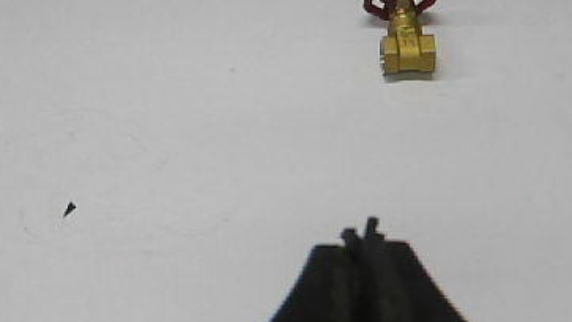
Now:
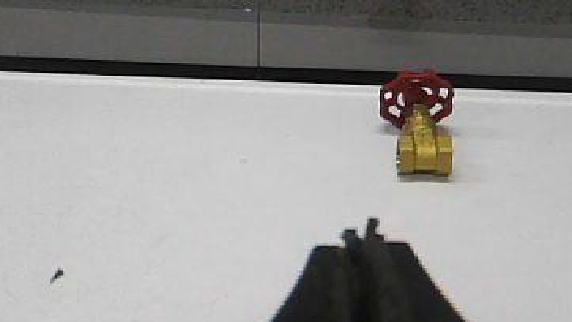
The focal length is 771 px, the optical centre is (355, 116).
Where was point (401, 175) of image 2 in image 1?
[386, 76]
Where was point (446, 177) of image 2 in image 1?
[431, 75]
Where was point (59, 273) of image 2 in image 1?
[70, 207]
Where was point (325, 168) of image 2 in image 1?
[312, 71]
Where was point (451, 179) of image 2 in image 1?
[436, 76]
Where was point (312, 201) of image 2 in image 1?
[302, 110]
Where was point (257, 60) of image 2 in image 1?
out of view
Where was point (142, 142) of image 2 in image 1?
[132, 54]
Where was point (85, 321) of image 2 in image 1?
[101, 254]
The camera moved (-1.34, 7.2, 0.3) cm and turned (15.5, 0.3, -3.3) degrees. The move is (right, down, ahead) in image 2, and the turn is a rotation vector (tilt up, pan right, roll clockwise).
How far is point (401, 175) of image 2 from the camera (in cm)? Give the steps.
Match in image 1: (386, 76)
Lens distortion: small
Without the rotation = (386, 76) rotated by (-15.5, -0.3, 3.3) degrees = (379, 289)
Shift in y = 289 - 175 = 114 px
Pixels from centre = 289 - 116 = 173 px
Depth = (focal length * move down - pixels from centre * move ahead) / shift = (771 * 7.2 - 173 * 0.3) / 114 = (5551.2 - 51.9) / 114 = 5499.3 / 114 = 48.2 cm
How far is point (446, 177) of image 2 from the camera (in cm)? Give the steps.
Match in image 1: (431, 75)
Lens distortion: small
Without the rotation = (431, 75) rotated by (-15.5, -0.3, 3.3) degrees = (425, 291)
Shift in y = 291 - 177 = 114 px
Pixels from centre = 291 - 116 = 175 px
Depth = (focal length * move down - pixels from centre * move ahead) / shift = (771 * 7.2 - 175 * 0.3) / 114 = (5551.2 - 52.5) / 114 = 5498.7 / 114 = 48.2 cm
